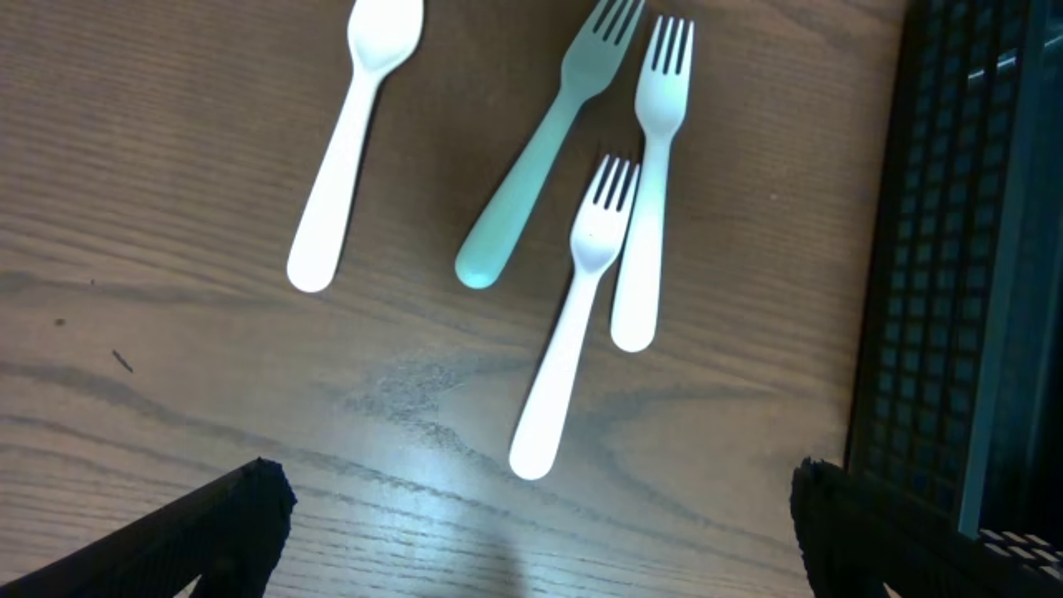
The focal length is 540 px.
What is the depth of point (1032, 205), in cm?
27.5
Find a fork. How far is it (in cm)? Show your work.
Position in the image: (603, 215)
Endpoints: (528, 479), (619, 159)
Size in pixels = √((619 - 528)² + (479 - 159)²) = 333 px
Physical size ≈ 16.4 cm
Depth = focal length × physical size / size in pixels = 540 × 16.4 / 333 = 26.6 cm
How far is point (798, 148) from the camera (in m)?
0.275
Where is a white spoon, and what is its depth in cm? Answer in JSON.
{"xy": [386, 24], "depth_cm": 25.4}
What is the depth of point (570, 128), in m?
0.267
